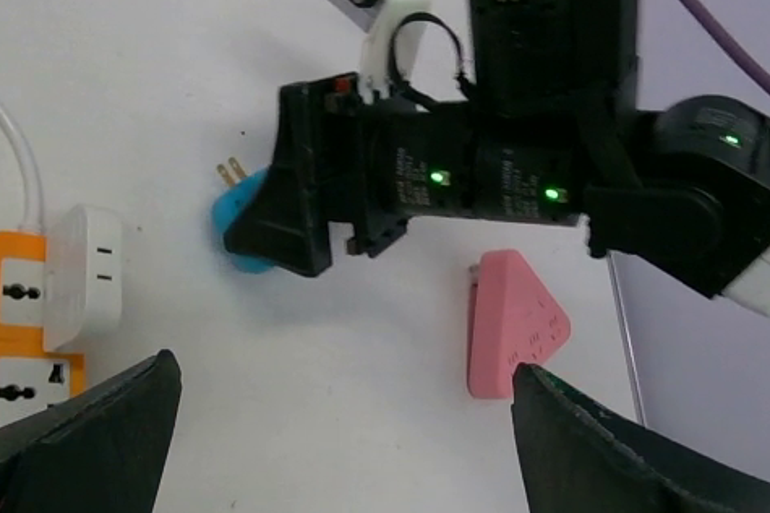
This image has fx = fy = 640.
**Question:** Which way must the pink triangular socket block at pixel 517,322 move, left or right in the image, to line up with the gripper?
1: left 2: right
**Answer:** 1

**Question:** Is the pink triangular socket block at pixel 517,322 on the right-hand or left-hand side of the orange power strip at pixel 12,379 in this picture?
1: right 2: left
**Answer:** 1

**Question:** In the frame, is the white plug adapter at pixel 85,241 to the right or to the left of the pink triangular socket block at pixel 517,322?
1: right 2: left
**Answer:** 2

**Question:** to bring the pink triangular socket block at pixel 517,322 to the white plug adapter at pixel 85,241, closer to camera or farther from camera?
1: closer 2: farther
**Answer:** 1

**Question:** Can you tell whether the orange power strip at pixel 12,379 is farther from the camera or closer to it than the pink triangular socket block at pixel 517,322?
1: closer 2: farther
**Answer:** 1

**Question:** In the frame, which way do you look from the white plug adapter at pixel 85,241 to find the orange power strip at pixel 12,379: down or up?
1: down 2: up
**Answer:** 1

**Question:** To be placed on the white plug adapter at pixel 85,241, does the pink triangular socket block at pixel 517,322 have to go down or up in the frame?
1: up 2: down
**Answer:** 1

